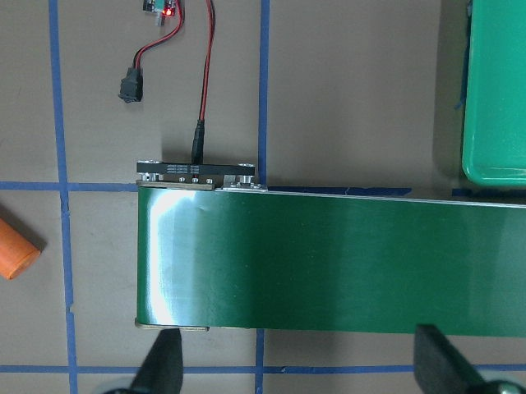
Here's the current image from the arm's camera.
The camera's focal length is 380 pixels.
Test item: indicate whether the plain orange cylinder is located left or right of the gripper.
left

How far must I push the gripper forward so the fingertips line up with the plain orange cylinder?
283 mm

